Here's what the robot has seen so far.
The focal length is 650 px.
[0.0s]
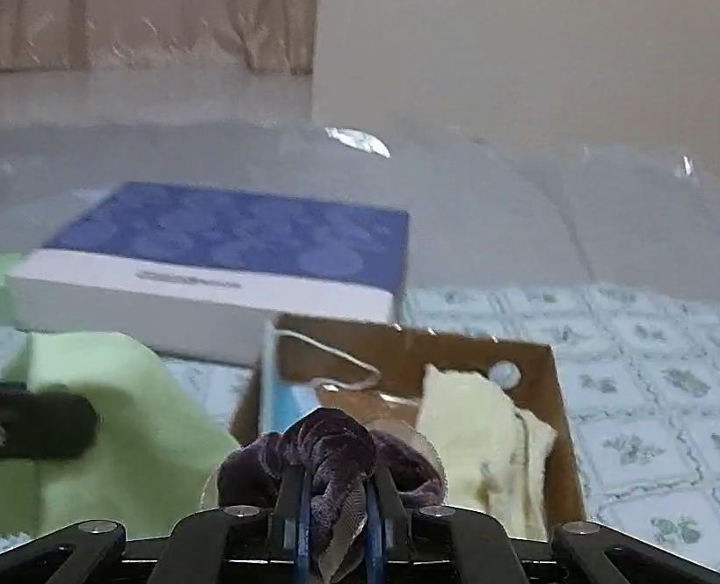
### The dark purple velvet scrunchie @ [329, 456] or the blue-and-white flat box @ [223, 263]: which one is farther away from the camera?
the blue-and-white flat box

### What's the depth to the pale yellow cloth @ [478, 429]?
39.3 cm

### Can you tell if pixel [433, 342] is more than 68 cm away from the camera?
no

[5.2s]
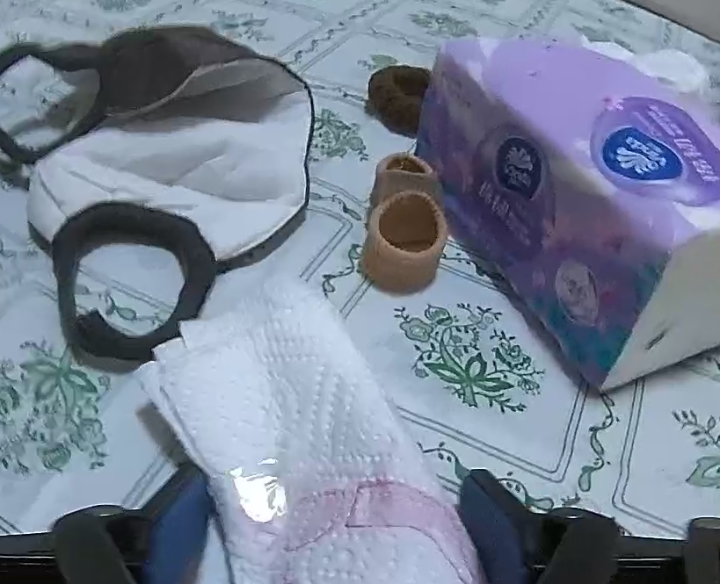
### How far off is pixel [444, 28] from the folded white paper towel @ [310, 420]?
33.7 cm

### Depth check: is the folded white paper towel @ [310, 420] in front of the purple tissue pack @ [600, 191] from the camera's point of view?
yes

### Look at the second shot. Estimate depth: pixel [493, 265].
24.1 cm

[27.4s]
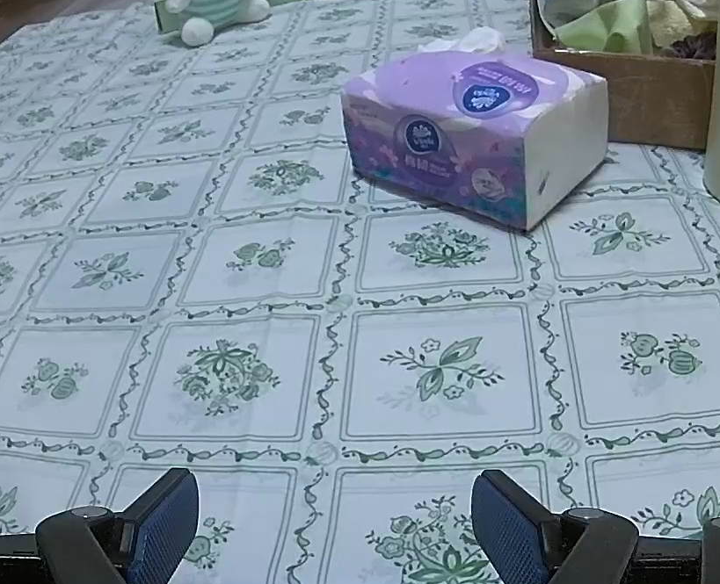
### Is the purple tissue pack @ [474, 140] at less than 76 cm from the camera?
yes

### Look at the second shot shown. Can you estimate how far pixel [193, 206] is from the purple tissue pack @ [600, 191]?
13.9 cm

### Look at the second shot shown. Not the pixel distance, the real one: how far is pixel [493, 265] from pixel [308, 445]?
12.6 cm

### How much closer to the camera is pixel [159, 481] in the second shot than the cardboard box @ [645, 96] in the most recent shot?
21.8 cm

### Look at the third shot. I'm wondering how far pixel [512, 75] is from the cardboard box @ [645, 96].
10.9 cm

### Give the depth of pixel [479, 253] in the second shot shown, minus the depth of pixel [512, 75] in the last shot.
-9.6 cm

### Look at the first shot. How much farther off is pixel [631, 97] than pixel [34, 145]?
22.2 cm

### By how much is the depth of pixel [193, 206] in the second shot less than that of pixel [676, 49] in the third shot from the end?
102.7 cm

